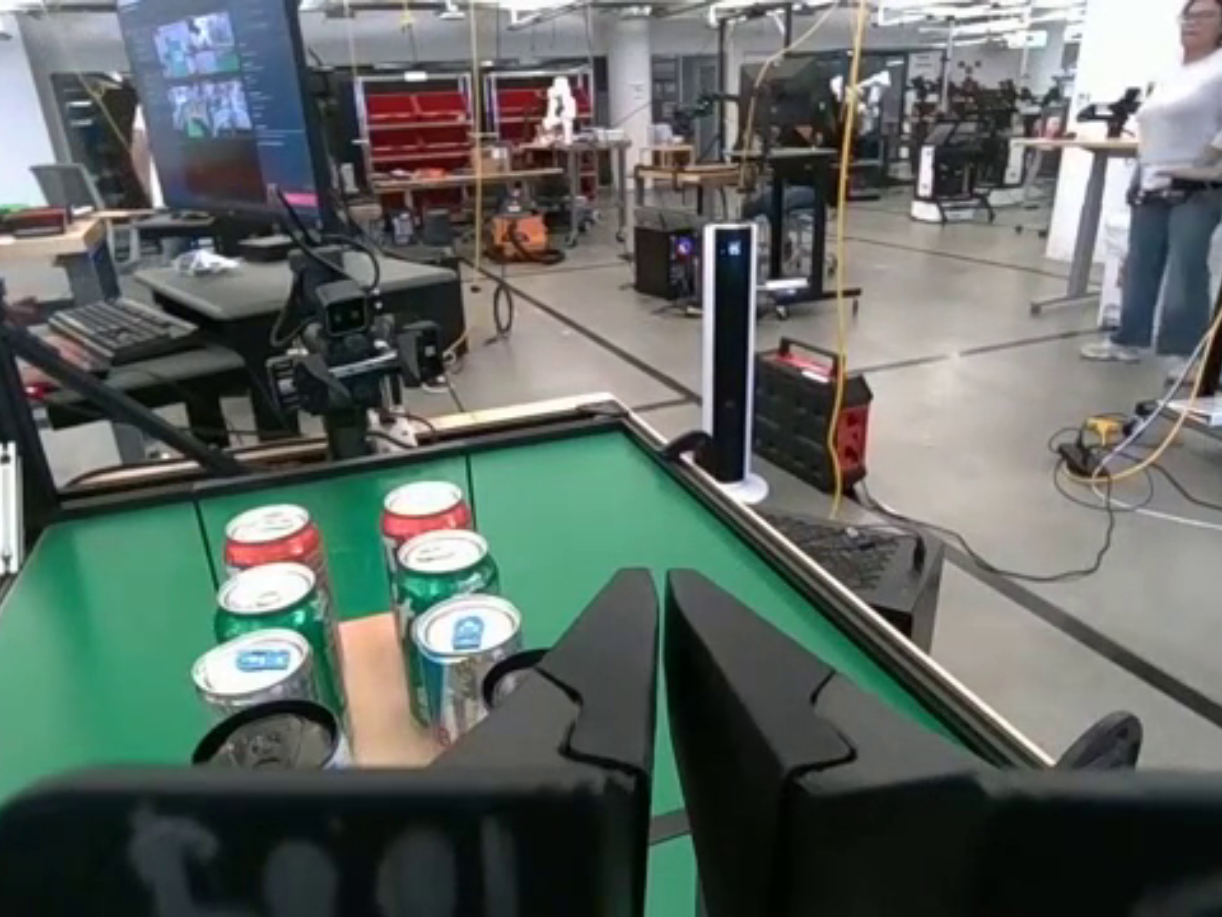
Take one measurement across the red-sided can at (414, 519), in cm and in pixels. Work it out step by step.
Actual size ~ 6.3 cm
Edges: (382, 539), (461, 492)
Size in pixels = sqrt((461 - 382)**2 + (539 - 492)**2) = 92 px
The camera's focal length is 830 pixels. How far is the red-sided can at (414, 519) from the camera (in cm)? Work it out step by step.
Distance from the camera = focal length * actual size / size in pixels = 830 * 6.3 / 92 = 56.8 cm
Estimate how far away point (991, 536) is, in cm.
251.7
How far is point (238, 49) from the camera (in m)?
1.292
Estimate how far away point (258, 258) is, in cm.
163.8
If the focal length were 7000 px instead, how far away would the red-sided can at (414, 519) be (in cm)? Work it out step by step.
Distance from the camera = focal length * actual size / size in pixels = 7000 * 6.3 / 92 = 479.3 cm
